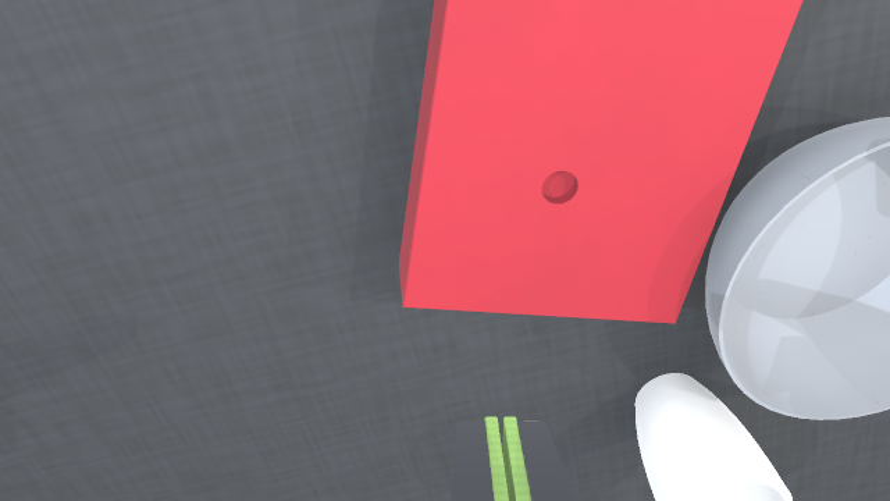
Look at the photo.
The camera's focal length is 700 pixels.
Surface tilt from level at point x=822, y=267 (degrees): 0
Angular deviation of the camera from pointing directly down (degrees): 32
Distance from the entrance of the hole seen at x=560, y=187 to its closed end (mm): 5
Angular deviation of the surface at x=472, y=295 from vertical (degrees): 90
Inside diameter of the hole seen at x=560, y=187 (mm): 14
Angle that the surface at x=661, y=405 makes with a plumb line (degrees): 11
